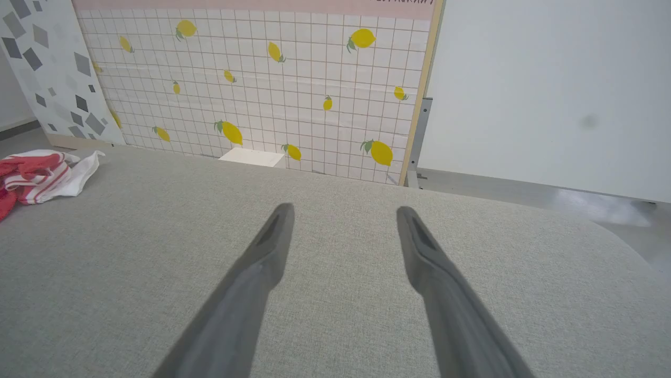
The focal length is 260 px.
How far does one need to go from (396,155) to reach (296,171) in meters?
0.546

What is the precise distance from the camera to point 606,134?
907 mm

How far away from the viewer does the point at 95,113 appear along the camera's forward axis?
3.727ft

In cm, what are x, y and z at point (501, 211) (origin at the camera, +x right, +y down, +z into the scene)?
(26.6, 3.6, 41.3)

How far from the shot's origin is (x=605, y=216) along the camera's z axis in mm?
1067

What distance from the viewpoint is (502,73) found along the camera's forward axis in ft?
2.902

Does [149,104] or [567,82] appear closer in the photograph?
[567,82]

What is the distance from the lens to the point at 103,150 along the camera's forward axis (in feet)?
1.746

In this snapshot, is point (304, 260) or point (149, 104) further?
point (149, 104)

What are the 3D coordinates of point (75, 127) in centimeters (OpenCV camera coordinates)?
(-126.7, -30.2, 122.3)

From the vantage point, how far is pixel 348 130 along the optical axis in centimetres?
92.3

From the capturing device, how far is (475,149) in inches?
41.10

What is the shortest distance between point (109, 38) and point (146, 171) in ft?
2.886

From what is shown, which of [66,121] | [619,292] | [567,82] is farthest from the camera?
[66,121]

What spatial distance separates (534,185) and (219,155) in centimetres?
131.6

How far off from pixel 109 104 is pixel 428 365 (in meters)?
1.464

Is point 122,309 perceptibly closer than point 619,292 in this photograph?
Yes

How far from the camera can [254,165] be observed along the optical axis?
48.7cm

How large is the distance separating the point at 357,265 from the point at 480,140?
955 mm

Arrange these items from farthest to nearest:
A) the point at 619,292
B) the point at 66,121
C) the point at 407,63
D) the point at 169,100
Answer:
the point at 66,121 > the point at 169,100 > the point at 407,63 > the point at 619,292

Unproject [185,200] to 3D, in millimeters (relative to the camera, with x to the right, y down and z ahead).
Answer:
(-216, 16, 373)

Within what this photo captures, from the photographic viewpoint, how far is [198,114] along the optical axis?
3.351ft

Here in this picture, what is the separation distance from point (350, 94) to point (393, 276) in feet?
2.311
